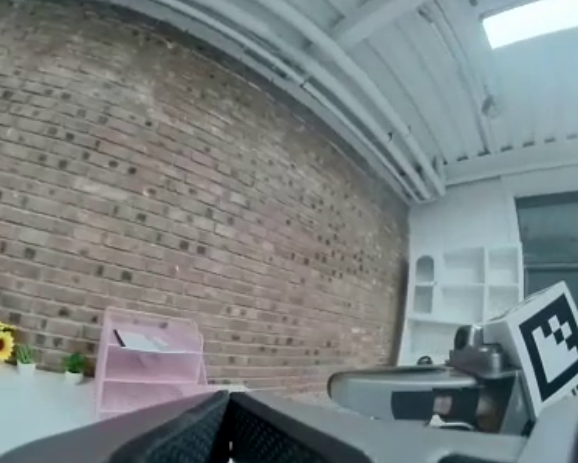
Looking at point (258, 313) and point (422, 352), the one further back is point (422, 352).
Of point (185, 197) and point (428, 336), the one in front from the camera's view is point (185, 197).
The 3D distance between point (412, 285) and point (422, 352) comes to 0.63 metres.
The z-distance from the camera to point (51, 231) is 0.53 metres.
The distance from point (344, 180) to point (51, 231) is 1.77 metres.
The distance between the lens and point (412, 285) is 2.16 metres.
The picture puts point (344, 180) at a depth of 1.80 metres.
